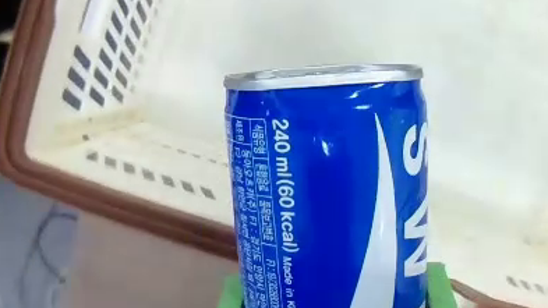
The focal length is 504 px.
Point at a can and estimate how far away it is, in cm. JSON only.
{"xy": [326, 255], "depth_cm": 11.0}
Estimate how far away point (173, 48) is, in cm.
38.9
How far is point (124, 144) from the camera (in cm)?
31.4
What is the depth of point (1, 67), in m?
1.14
